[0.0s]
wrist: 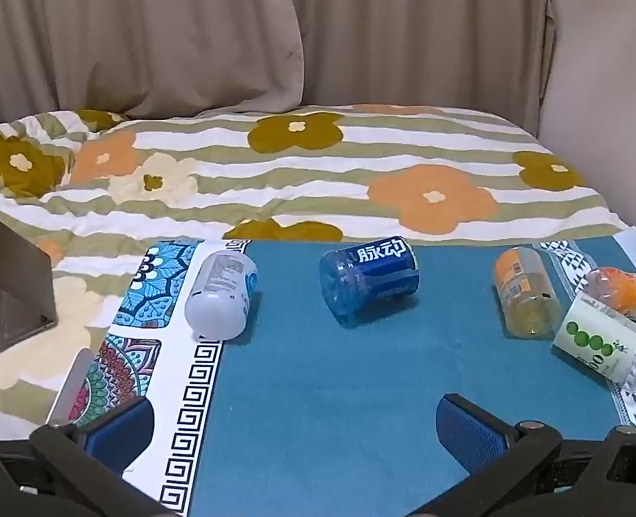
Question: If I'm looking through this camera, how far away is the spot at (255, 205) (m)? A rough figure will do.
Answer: around 0.98 meters

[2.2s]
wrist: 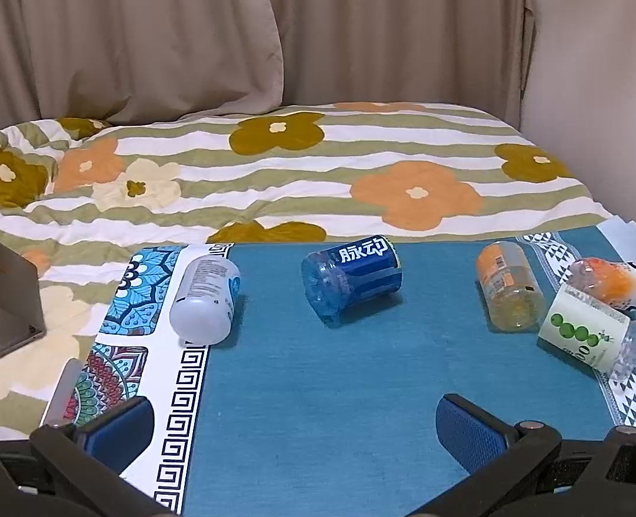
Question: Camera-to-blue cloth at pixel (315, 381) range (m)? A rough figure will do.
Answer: around 0.39 meters

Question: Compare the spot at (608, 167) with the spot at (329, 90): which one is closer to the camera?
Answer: the spot at (608, 167)

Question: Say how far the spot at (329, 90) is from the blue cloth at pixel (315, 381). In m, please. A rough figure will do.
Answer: around 1.35 meters

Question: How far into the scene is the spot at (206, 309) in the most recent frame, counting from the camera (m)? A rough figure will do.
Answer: around 0.40 meters

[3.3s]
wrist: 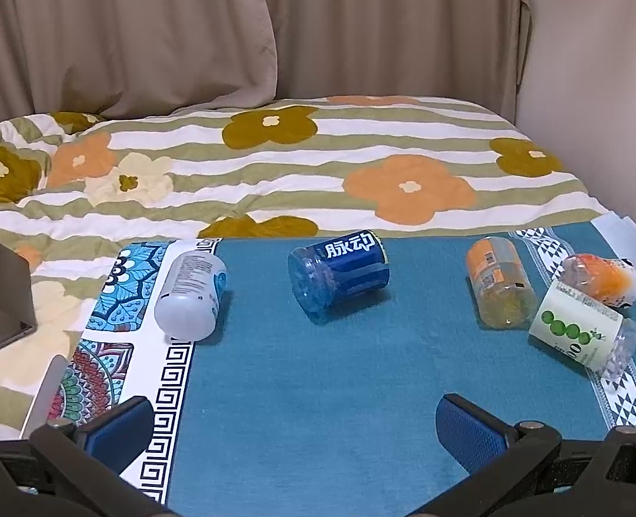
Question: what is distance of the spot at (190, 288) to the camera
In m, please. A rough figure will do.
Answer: around 0.40 meters

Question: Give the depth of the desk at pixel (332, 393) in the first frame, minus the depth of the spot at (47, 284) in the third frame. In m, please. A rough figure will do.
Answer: -0.40 meters

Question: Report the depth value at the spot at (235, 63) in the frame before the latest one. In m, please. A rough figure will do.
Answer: around 1.35 meters

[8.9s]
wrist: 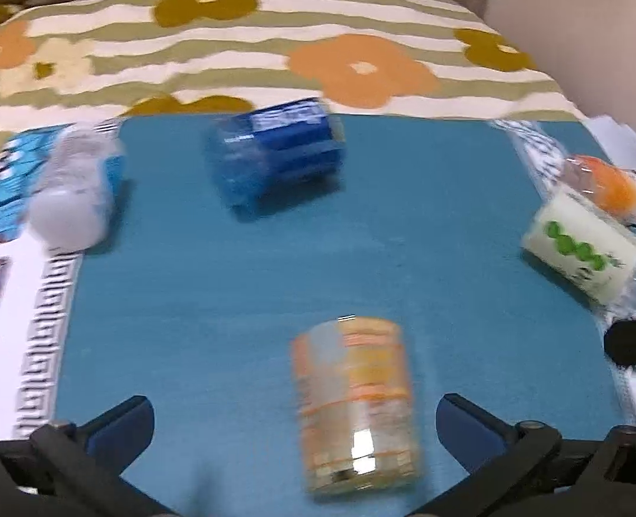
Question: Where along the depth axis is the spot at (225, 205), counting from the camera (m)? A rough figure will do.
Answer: around 0.33 meters

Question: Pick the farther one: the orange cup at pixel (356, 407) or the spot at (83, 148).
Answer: the spot at (83, 148)

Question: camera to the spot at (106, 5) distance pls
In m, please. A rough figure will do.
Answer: around 0.92 meters

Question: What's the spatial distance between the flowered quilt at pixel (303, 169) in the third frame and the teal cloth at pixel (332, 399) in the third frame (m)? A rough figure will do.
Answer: around 0.75 meters

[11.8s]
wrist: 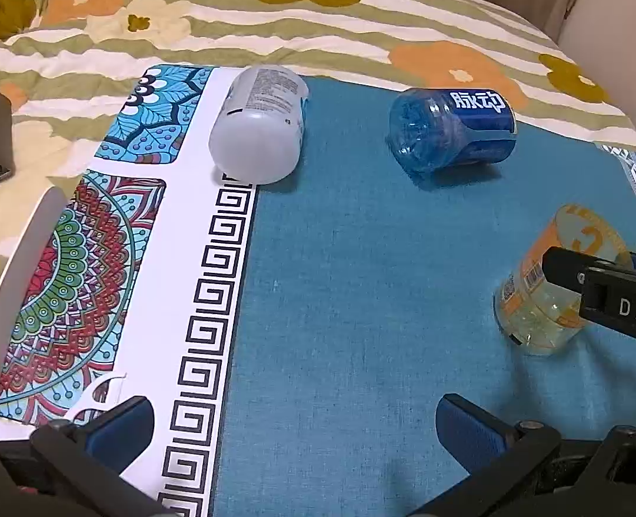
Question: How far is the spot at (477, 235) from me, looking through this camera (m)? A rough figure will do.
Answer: around 0.31 meters

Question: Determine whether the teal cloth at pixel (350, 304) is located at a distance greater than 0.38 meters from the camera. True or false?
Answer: false

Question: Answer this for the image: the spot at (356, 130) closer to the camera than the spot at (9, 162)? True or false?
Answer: true

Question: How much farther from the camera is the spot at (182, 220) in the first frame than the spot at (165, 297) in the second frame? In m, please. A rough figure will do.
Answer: 0.46 meters

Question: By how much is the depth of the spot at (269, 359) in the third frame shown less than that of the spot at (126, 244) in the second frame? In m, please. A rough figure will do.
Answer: 0.48 meters

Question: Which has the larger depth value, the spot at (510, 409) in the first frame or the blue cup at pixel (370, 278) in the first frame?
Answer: the blue cup at pixel (370, 278) in the first frame

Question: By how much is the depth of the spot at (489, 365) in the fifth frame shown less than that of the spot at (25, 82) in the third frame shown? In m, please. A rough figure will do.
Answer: 1.04 meters

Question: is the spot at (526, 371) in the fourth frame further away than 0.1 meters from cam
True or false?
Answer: true

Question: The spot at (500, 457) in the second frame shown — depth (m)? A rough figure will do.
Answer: around 0.08 meters

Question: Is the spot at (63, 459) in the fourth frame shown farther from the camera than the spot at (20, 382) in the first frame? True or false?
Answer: false

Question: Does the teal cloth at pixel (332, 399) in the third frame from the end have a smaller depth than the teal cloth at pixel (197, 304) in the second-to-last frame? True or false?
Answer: false

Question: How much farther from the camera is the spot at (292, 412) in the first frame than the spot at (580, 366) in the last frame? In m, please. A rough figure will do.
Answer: 0.10 meters

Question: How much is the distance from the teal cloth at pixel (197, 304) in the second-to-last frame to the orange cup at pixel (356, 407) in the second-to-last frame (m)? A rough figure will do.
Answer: around 0.13 meters

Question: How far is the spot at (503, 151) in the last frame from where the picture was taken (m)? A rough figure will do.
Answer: around 0.33 meters

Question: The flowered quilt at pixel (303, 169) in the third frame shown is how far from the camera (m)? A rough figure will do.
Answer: around 1.04 meters

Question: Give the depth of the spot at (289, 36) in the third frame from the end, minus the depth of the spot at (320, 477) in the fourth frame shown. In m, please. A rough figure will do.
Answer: 1.21 meters

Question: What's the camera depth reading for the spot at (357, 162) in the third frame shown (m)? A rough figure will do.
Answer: around 1.06 meters

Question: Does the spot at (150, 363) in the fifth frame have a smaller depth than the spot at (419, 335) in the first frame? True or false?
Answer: true

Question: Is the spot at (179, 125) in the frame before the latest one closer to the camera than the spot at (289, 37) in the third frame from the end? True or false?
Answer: true

